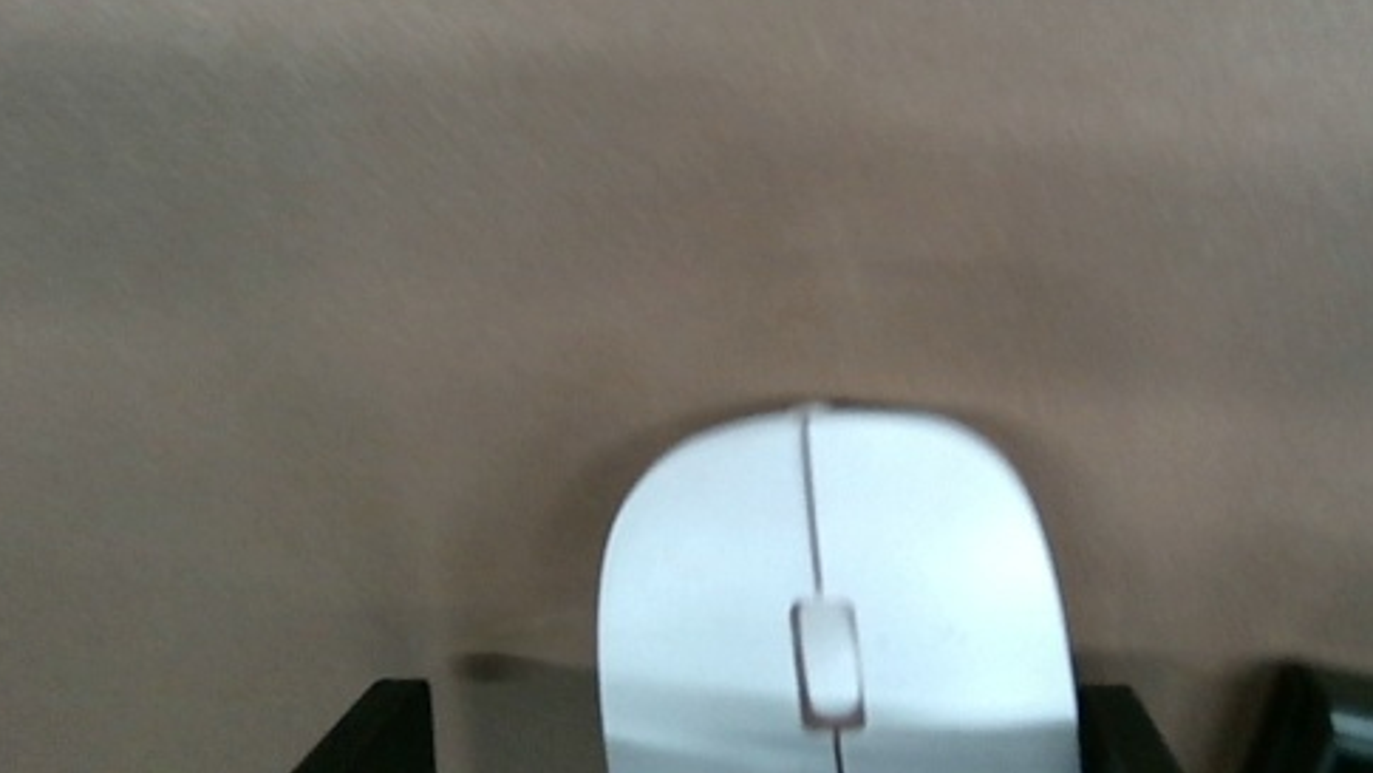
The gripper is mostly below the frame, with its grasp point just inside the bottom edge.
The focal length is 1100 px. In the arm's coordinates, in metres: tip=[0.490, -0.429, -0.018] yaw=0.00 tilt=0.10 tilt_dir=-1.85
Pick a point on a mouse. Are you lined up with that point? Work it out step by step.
Mouse: at (839, 720)
Going straight down, the gripper lands at: (755, 749)
Gap right in the image: about 0.013 m
Gap up in the image: about 0.025 m
Image right, in the arm's axes = (cos(yaw), sin(yaw)) = (cos(0.00), sin(0.00)) = (1.000, 0.000)
Image up, in the arm's axes = (-sin(yaw), cos(yaw)) = (0.000, 1.000)
Move = gap right * image right + gap up * image up = 0.013 * (1.000, 0.000) + 0.025 * (0.000, 1.000) = (0.013, 0.025) m
Target = tip + move = (0.490, -0.429) + (0.013, 0.025) = (0.503, -0.404) m
Length of the move = sqrt(0.013^2 + 0.025^2) = 0.028 m
Lined up (within 0.02 m)? 0.028 >= 0.02, so no
